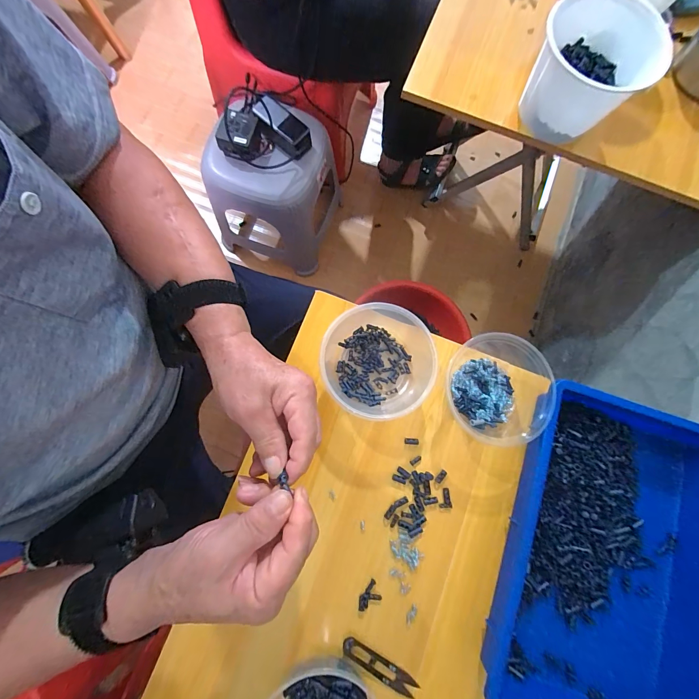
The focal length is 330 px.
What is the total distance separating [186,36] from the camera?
1.212 metres

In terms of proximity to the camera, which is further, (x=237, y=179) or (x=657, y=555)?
(x=237, y=179)

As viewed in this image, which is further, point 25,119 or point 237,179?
point 237,179

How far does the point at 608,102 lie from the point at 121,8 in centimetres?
172.8

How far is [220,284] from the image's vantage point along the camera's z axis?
284 millimetres

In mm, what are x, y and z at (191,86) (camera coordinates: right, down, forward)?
(-577, -957, 1191)

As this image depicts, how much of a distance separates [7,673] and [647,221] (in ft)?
4.012

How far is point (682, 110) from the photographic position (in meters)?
0.575

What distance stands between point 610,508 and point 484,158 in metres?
1.103

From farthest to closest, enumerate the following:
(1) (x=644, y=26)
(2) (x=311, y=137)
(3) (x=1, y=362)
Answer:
(2) (x=311, y=137) > (1) (x=644, y=26) > (3) (x=1, y=362)

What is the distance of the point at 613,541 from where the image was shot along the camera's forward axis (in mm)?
414

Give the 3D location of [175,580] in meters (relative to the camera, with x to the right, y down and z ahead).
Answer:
(-0.113, 0.151, 0.213)

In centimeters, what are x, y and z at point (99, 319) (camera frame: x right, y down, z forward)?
(-20.1, -2.4, 26.3)

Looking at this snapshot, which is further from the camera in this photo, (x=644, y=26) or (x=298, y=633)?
(x=644, y=26)

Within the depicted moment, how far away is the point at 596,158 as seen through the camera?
0.537 meters

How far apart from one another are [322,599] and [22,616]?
0.289m

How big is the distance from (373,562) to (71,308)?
1.365 feet

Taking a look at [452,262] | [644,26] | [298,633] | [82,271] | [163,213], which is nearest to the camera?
[82,271]

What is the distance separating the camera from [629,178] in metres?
0.545

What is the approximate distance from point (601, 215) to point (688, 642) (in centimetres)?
98.1

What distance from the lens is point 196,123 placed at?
1.156 metres

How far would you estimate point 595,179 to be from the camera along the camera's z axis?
100.5 centimetres

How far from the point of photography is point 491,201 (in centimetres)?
107.5
